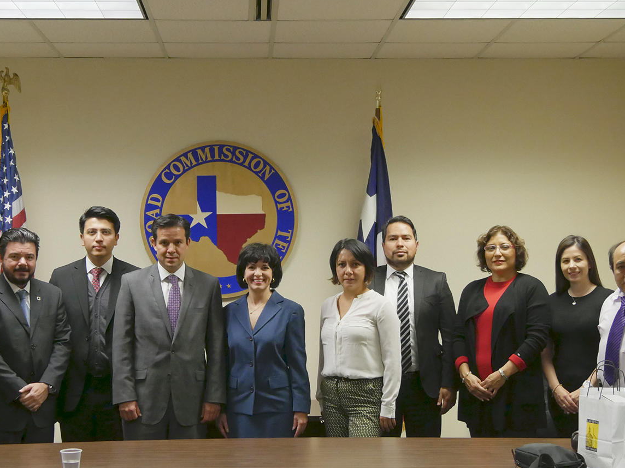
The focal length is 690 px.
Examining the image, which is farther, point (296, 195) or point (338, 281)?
point (296, 195)

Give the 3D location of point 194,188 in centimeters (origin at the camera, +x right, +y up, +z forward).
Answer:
(-88, 34, 513)

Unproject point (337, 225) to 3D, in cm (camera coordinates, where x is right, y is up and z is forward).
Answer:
(19, 6, 522)

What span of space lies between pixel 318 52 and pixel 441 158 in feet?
4.02

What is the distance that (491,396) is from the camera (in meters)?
3.62

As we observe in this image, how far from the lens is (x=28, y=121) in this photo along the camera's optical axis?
16.6ft

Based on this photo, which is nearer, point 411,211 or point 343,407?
point 343,407

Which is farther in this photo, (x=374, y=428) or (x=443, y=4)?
(x=443, y=4)

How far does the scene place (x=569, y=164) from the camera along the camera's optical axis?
5374 mm

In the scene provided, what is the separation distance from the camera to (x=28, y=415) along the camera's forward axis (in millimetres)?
3281

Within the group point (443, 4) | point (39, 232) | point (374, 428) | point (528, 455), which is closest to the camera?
point (528, 455)

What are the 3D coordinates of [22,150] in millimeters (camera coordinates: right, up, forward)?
(-2151, 617, 5060)

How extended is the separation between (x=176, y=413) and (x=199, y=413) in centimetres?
12

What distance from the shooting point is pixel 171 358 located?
336 cm

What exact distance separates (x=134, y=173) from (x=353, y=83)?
179 cm

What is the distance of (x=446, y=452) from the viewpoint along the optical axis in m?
2.74

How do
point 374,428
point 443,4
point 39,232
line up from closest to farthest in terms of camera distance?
point 374,428, point 443,4, point 39,232

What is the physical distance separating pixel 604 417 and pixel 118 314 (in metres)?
2.23

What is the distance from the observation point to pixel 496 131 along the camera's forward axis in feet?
17.5

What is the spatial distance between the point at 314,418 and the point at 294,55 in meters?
2.67

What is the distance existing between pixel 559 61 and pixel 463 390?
9.44ft

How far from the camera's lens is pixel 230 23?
4458mm

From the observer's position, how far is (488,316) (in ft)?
12.3
